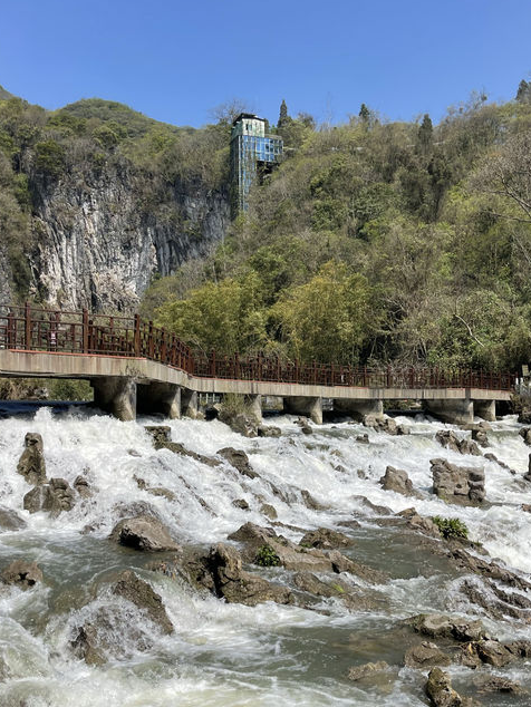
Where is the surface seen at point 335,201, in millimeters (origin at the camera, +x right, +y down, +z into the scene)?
(6163, -13517, 57739)

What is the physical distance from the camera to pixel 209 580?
31.2 ft

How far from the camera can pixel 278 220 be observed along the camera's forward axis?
2318 inches

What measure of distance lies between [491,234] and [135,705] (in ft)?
147

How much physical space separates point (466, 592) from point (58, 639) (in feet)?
20.5

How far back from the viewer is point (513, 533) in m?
13.9

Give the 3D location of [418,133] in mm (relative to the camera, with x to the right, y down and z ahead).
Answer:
(15503, -22292, 66611)

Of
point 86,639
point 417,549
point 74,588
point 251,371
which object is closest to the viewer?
point 86,639

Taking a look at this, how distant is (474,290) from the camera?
140ft

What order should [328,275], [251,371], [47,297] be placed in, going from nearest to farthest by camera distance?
1. [251,371]
2. [328,275]
3. [47,297]

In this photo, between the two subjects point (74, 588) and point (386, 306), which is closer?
point (74, 588)

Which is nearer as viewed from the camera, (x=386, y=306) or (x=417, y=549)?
(x=417, y=549)

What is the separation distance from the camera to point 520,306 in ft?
127

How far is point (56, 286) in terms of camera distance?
204 feet

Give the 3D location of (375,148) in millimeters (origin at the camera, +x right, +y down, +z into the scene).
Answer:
(10928, -20413, 65329)

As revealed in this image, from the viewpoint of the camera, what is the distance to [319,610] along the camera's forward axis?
9061mm

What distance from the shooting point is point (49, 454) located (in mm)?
14852

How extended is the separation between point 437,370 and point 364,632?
29.2m

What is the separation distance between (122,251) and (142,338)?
156 ft

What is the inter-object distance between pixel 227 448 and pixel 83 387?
1930 centimetres

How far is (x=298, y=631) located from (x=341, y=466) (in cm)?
1144

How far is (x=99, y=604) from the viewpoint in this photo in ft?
26.2

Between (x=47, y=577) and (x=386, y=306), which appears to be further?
(x=386, y=306)
